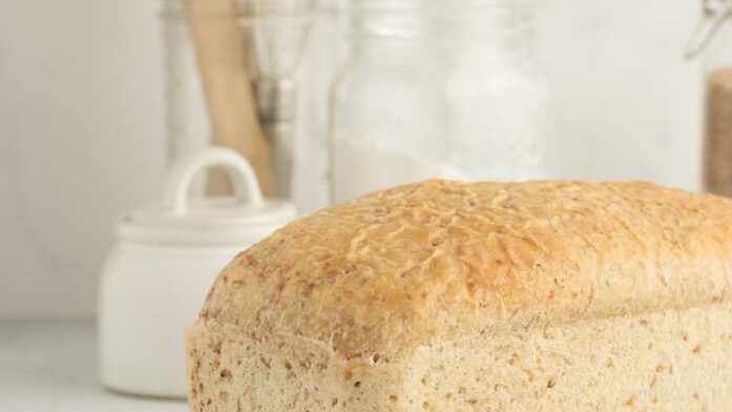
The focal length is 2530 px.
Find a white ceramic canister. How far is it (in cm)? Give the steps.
Location: (173, 271)
Edge pixels: (108, 386), (239, 156)
Size in pixels = √((239 - 108)² + (386 - 156)²) = 265 px
True size ≈ 12.7 cm
Distance from the camera = focal length · true size / size in pixels = 2530 · 12.7 / 265 = 121.2 cm
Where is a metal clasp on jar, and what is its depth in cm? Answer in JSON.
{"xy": [714, 6], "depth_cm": 144.2}
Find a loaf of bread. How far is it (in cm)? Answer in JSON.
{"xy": [500, 341], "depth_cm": 97.0}
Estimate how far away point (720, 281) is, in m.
1.03
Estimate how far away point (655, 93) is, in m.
1.48
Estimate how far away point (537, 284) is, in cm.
97.1
